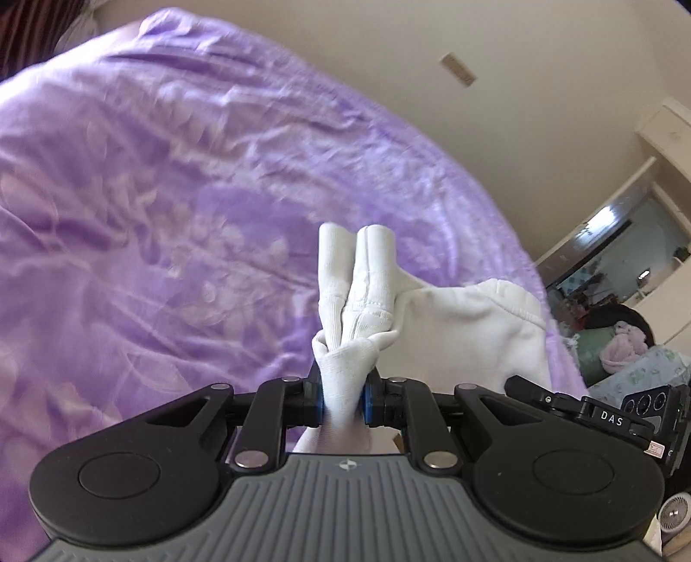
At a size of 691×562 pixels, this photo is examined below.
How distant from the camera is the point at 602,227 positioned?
2374 mm

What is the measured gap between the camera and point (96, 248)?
213mm

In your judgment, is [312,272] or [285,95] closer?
[312,272]

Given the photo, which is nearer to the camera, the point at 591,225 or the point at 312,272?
the point at 312,272

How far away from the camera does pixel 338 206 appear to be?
0.48 m

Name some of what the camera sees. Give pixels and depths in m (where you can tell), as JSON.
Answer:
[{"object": "garment", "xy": [454, 328]}, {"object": "bed", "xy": [172, 194], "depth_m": 0.300}]

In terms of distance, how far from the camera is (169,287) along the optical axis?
0.25 m

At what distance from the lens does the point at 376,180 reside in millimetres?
642

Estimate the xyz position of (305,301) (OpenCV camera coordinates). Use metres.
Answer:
(-0.044, 0.013, 0.338)

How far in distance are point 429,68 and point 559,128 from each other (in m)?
1.13

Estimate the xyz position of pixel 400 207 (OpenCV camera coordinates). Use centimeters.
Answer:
(10.8, -16.2, 62.7)

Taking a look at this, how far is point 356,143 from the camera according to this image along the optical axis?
0.73 metres

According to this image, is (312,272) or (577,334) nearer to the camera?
(312,272)

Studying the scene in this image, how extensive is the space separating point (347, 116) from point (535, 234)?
99.36 inches

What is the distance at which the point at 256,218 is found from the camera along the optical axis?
1.183ft

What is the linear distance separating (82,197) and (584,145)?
2.91 meters

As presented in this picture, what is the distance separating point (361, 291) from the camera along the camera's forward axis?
0.16 metres
